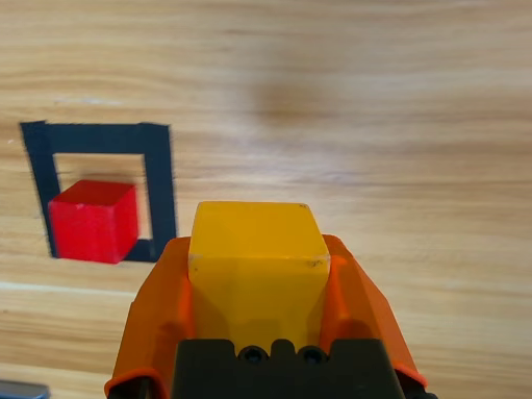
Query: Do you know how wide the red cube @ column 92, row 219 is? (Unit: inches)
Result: about 2 in
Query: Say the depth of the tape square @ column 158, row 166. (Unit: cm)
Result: about 27 cm
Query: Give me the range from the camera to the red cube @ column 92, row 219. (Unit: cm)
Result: about 24 cm
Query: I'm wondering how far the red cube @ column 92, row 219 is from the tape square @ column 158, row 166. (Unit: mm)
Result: about 55 mm
